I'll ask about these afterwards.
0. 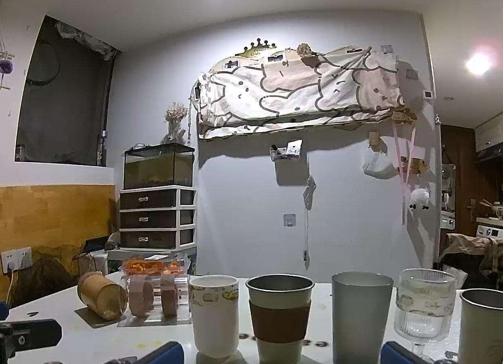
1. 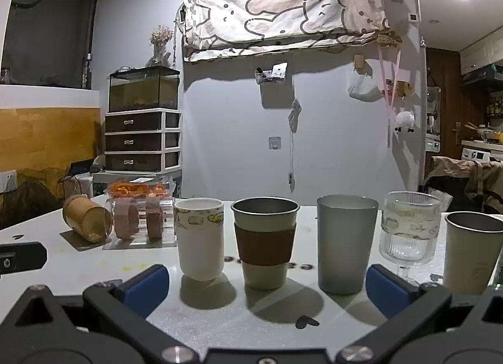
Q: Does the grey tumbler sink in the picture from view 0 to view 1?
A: no
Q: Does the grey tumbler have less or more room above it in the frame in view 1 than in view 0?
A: less
